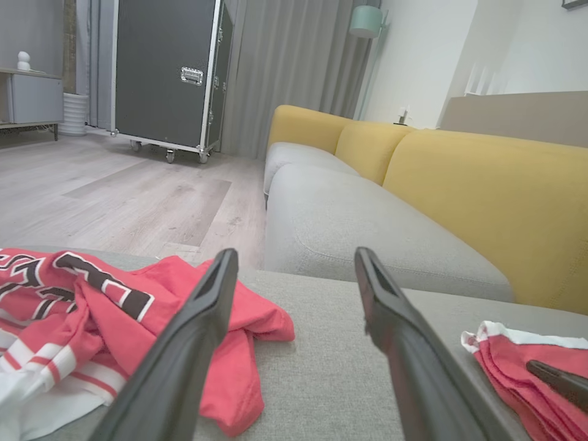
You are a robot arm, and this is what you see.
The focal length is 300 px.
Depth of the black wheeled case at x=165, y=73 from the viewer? 89.6 in
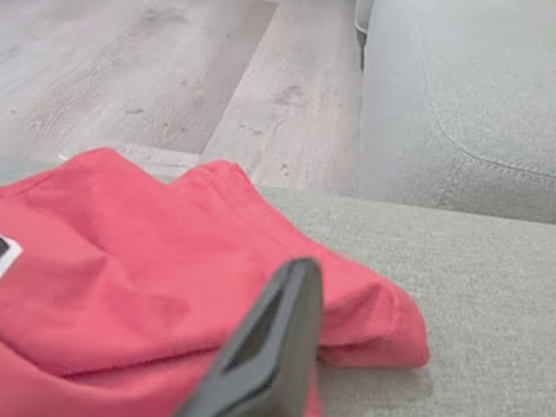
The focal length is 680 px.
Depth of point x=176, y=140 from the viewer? 50.6 in
